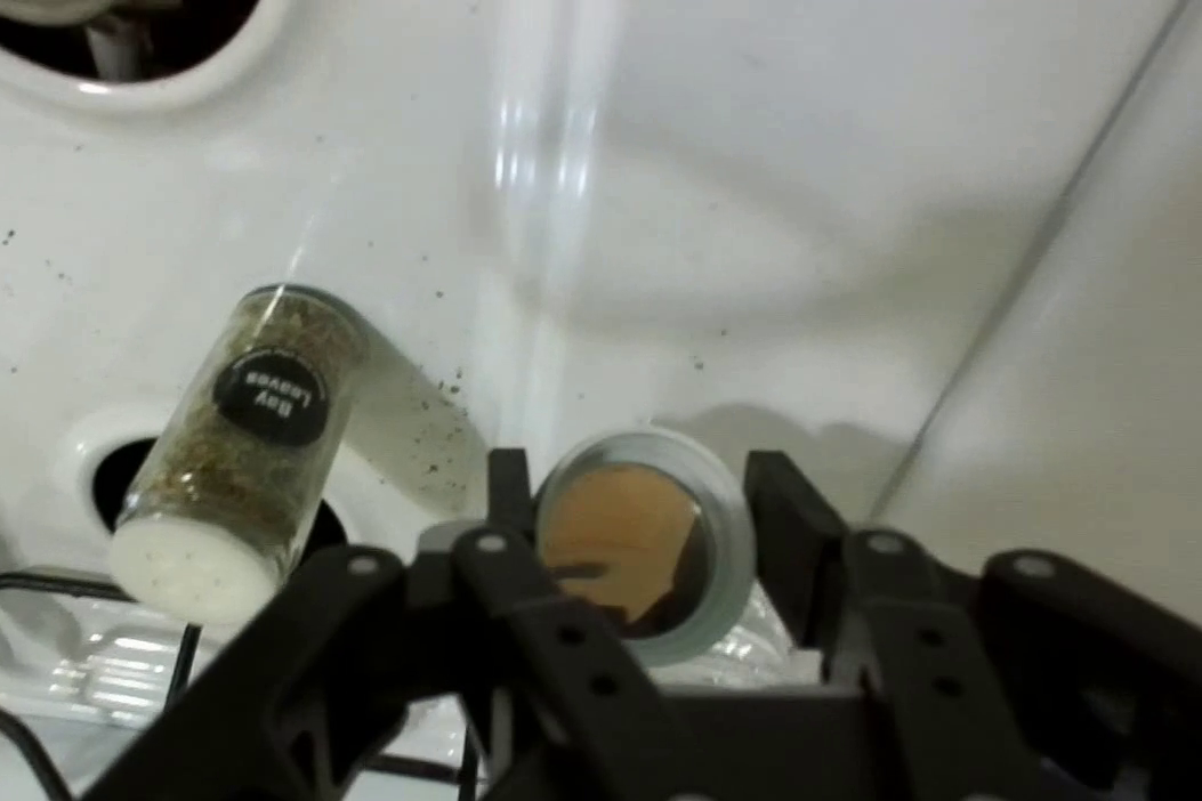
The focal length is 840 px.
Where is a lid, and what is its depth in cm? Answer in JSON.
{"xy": [653, 550], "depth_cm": 17.0}
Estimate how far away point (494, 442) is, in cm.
27.4
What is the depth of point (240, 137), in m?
0.211
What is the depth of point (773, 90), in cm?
17.5
